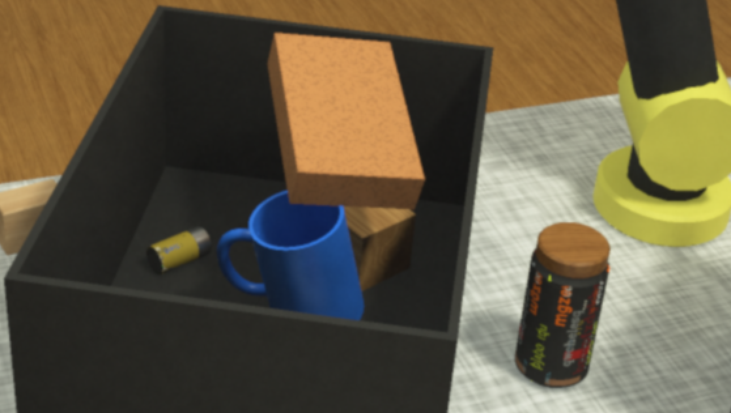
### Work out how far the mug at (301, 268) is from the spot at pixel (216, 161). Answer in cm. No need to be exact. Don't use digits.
twenty-eight centimetres

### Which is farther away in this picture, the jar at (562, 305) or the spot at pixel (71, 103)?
the spot at pixel (71, 103)

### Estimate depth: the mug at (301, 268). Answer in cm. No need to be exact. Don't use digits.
one hundred nine centimetres

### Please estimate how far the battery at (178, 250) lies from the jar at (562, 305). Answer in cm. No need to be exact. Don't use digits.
thirty-four centimetres

